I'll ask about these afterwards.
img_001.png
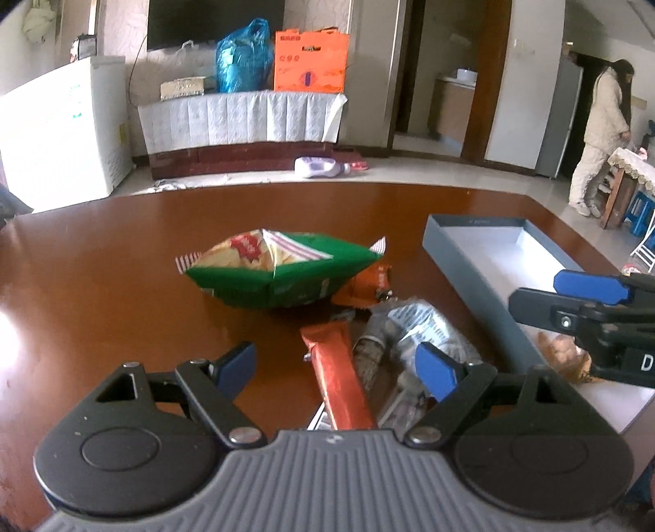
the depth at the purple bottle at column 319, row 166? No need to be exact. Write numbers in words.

One thousand six hundred ninety-five millimetres.

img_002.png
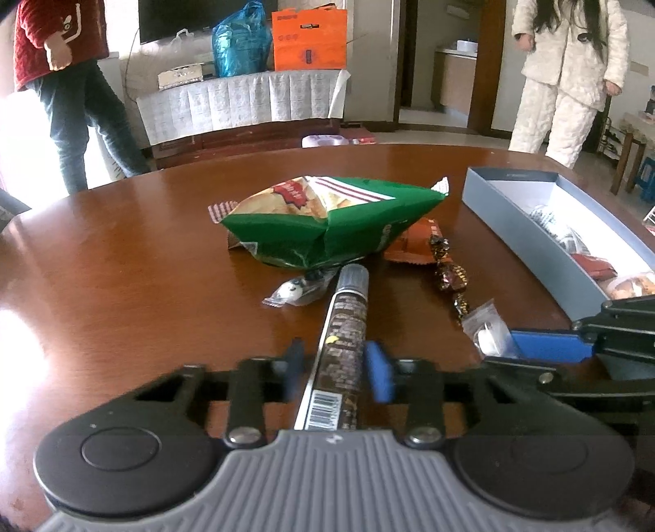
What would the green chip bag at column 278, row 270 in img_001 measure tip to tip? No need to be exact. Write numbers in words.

One hundred thirteen millimetres.

